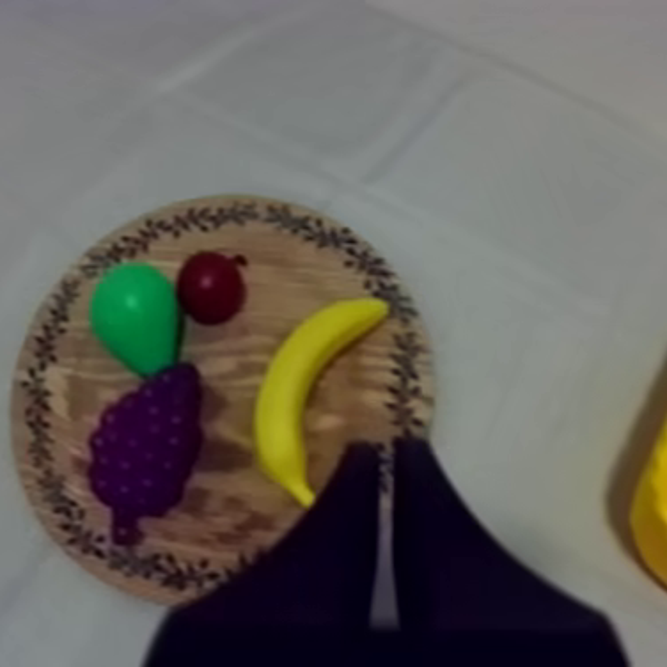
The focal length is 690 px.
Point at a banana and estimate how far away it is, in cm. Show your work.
Pixel: (297, 396)
Edge pixels: (272, 479), (343, 301)
Size in the image = sqrt((343 - 272)**2 + (479 - 301)**2) = 192 px
Physical size ~ 12.5 cm
Distance from the camera = focal length * physical size / size in the image = 690 * 12.5 / 192 = 44.9 cm
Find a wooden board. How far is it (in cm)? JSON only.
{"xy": [226, 486], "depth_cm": 43.1}
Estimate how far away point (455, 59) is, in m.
0.612
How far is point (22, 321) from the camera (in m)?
0.473
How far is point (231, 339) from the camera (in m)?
0.476
